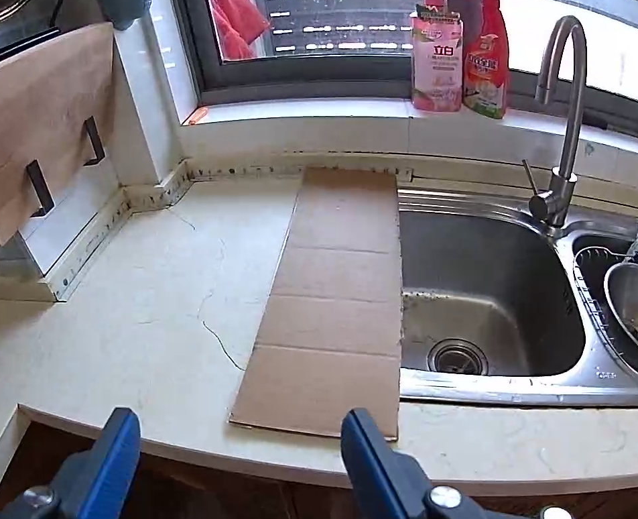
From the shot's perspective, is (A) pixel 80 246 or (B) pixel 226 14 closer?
(A) pixel 80 246

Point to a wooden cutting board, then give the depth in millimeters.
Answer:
(38, 129), 406 millimeters

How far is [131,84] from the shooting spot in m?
0.580

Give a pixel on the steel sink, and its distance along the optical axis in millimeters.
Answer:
(487, 283), 727 millimeters

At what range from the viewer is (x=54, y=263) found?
52.9cm

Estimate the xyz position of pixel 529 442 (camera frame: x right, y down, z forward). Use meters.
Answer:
(0.216, 0.168, 0.338)

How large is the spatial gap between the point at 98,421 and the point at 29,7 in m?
0.591

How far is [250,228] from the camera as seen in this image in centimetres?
62.6

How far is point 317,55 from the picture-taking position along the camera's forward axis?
2.517 feet

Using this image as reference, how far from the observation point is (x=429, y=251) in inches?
28.24

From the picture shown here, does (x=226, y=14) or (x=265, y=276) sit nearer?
(x=265, y=276)

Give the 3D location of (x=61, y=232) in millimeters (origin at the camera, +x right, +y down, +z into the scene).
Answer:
(-392, -52, 543)

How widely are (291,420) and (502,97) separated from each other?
2.114ft

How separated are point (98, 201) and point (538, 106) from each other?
34.30 inches

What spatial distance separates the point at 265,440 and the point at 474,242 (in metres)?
0.508

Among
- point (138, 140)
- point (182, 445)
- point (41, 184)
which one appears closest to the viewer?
point (182, 445)

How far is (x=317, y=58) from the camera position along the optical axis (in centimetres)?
76.9

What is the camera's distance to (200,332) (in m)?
0.465

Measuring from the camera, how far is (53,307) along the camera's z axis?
0.511 m
